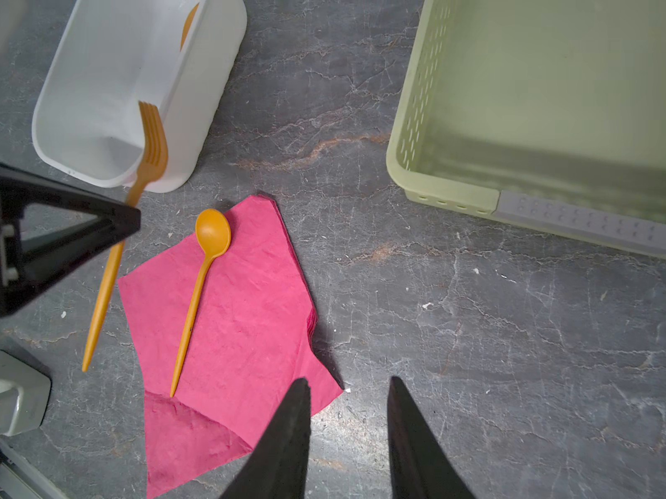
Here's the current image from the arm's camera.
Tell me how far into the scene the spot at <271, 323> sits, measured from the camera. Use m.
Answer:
Its depth is about 0.264 m.
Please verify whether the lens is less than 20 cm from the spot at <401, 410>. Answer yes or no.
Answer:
yes
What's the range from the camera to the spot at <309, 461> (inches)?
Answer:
The depth is 9.6 in.
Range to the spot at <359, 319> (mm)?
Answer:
The depth is 243 mm.
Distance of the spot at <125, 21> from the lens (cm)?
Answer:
Maybe 32.7 cm.
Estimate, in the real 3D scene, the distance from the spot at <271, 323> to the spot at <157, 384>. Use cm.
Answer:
They're about 13.9 cm apart.
